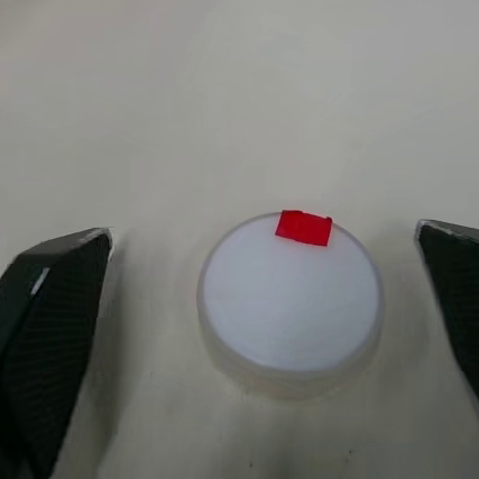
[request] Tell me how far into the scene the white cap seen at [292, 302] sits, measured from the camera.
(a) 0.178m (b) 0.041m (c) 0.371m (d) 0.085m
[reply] d
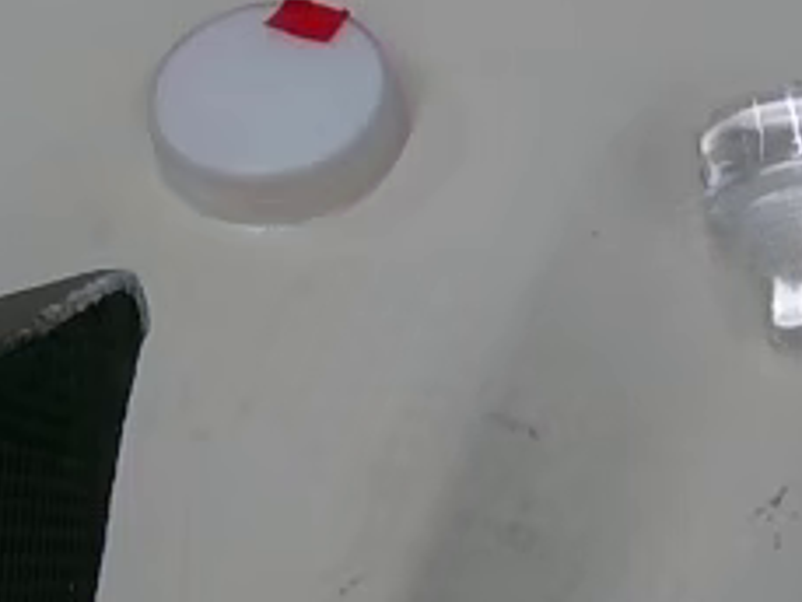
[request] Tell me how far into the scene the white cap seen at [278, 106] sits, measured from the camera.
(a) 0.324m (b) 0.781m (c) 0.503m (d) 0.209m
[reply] d
